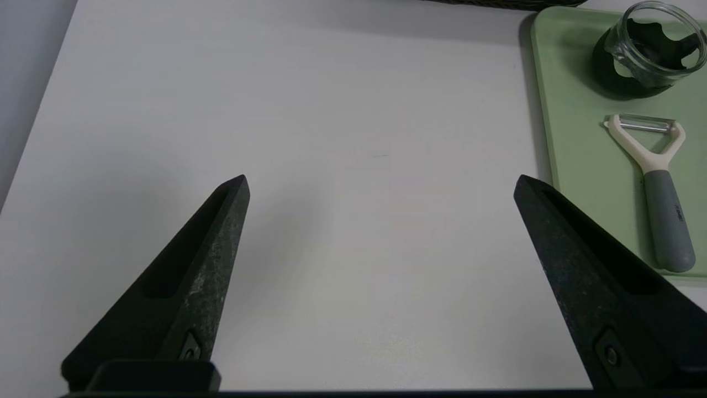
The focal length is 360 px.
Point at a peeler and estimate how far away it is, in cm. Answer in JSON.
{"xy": [671, 241], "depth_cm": 27.8}
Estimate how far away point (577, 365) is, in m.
0.26
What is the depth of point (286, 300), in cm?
25.7
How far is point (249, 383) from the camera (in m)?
0.24
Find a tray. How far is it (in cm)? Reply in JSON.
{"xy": [597, 176], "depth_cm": 31.1}
